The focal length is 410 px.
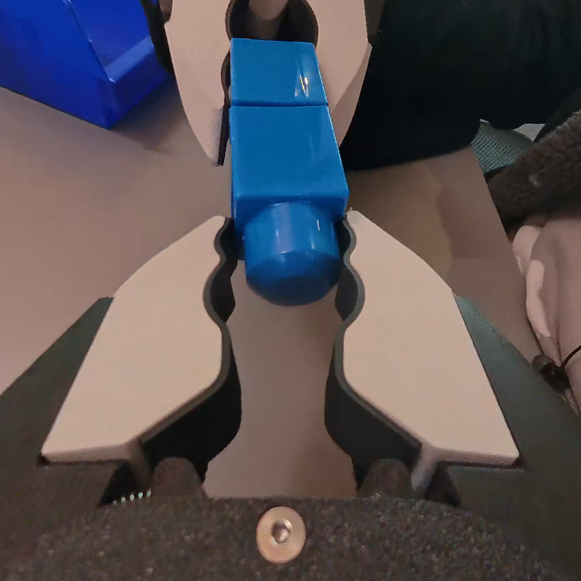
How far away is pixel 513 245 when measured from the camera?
1.045ft

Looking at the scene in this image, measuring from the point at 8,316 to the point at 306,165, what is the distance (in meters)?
0.200

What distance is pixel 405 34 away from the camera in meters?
0.282

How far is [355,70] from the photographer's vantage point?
155mm

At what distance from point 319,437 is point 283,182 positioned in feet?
0.506

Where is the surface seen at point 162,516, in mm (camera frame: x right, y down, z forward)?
(-16, 27, 53)

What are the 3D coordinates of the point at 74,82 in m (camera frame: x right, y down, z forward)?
(-0.150, -0.147, 0.272)

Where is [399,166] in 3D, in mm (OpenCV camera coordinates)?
(93, -107, 338)

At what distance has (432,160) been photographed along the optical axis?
1.147ft

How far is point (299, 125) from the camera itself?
0.405 ft

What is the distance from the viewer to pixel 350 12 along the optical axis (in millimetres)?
156

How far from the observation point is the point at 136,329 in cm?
8.4

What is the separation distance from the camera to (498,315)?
11.00 inches

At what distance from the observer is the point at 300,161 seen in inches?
4.56
